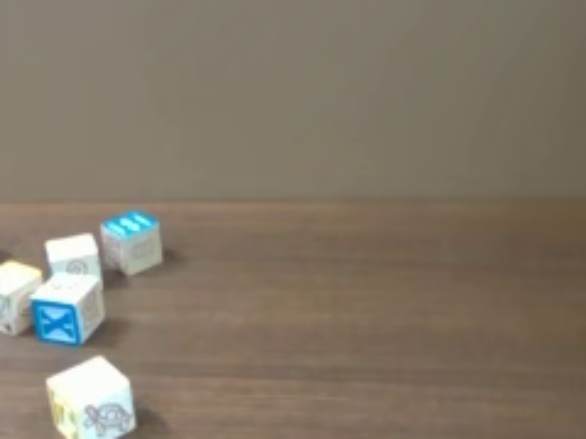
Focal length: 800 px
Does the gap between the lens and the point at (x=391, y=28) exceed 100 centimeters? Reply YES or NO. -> NO
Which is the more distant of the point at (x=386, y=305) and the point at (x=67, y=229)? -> point at (x=67, y=229)
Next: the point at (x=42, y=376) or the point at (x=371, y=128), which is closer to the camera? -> point at (x=42, y=376)
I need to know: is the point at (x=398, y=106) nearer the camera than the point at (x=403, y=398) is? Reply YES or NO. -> NO
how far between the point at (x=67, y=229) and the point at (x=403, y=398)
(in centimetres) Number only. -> 31.3
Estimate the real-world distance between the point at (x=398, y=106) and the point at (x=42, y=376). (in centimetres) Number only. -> 32.9
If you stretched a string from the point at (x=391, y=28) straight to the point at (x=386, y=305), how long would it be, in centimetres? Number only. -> 21.6
